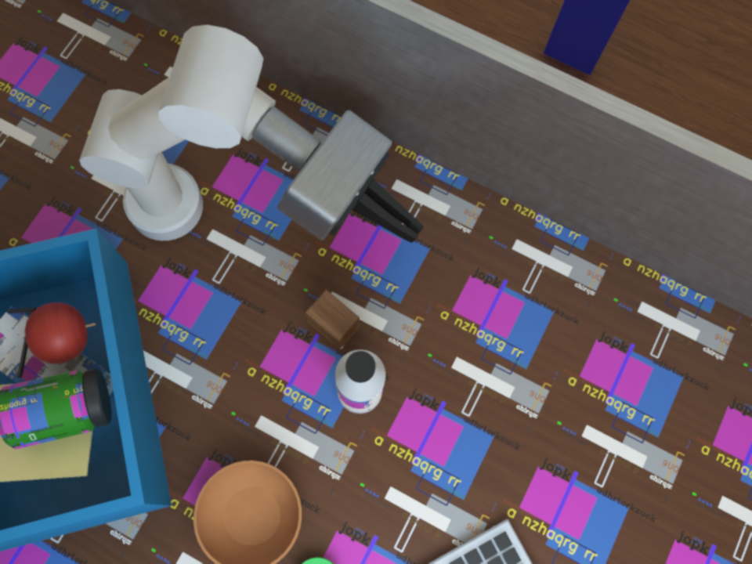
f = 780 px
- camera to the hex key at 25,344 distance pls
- Estimated at 83.9 centimetres.
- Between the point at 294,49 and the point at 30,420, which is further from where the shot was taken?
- That's the point at 294,49.
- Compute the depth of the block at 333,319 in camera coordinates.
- It's roughly 90.0 centimetres from the lens.
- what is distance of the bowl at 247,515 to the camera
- It's roughly 88.1 centimetres from the lens.
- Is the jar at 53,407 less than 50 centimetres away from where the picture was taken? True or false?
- false
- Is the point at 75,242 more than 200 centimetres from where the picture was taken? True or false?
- false
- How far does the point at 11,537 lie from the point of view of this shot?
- Depth: 75.9 centimetres.
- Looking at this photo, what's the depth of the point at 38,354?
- The depth is 80.4 centimetres.
